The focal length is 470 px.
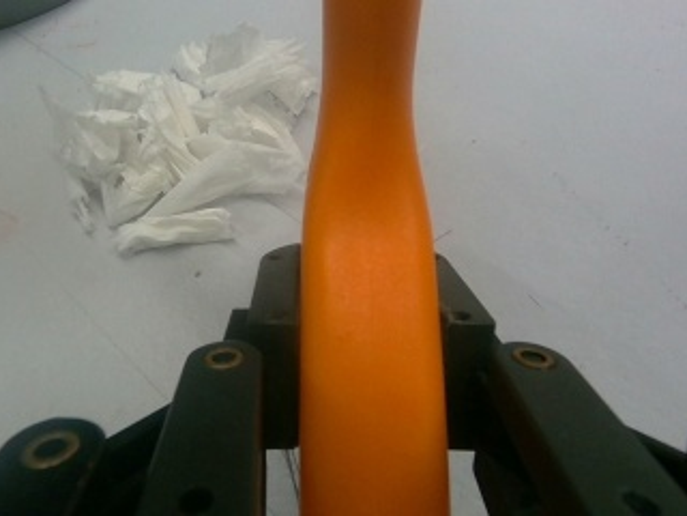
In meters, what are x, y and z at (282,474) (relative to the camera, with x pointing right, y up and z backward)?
(-0.021, -0.074, -0.159)

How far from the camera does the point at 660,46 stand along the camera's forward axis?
25.0 cm

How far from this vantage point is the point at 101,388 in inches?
6.96

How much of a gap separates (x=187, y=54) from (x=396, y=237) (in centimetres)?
23.6

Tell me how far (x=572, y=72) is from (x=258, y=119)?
161mm

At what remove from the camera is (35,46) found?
0.970 feet

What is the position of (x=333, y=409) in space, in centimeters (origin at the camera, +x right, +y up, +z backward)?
(-0.2, -2.3, -7.0)

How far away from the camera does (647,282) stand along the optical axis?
0.184 meters

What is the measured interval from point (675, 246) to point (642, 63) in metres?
0.109

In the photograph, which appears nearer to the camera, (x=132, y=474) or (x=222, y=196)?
(x=132, y=474)

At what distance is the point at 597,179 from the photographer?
0.210 metres

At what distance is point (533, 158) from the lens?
218 mm

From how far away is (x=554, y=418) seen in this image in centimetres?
6.1

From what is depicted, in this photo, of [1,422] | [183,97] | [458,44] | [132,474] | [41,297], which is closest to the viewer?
[132,474]

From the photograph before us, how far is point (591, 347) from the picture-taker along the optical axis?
0.566ft

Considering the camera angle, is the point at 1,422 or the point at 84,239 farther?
the point at 84,239

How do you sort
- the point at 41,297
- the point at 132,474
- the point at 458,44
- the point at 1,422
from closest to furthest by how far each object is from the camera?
the point at 132,474
the point at 1,422
the point at 41,297
the point at 458,44

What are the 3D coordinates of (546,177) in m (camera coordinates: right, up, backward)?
(0.089, 0.036, -0.213)

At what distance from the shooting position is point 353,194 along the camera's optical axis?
8.4cm

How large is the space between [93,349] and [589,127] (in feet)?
0.794

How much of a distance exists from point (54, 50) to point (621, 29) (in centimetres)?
34.0

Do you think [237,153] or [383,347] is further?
[237,153]

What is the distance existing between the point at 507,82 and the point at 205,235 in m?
0.171
